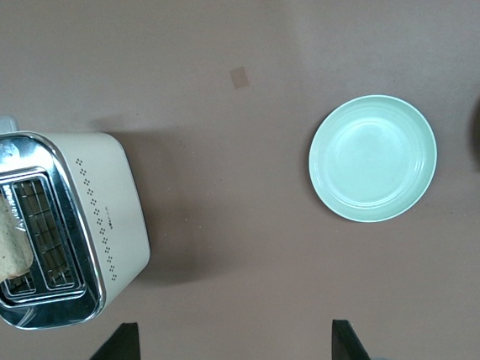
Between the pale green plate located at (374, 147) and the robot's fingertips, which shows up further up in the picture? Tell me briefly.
The pale green plate located at (374, 147) is further up in the picture.
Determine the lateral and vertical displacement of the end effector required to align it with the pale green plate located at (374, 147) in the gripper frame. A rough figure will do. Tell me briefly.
Move the gripper 0.20 m right and 0.12 m up.
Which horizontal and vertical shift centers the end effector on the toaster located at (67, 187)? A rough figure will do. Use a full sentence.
For a straight-on approach to the toaster, shift the end effector 0.21 m left and 0.06 m up.
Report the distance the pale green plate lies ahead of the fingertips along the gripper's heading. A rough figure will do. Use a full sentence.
The fingertips would come level with the pale green plate after a forward move of 0.37 m.
